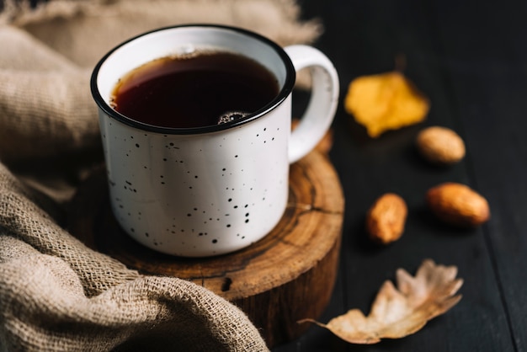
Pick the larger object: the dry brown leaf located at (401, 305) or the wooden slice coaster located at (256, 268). wooden slice coaster
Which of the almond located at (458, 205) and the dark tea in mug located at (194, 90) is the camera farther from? almond
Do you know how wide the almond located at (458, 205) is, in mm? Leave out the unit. 22
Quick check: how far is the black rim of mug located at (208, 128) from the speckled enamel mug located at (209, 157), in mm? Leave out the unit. 16
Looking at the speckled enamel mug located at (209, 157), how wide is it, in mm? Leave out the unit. 113
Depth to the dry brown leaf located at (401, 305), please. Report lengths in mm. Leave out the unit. 496
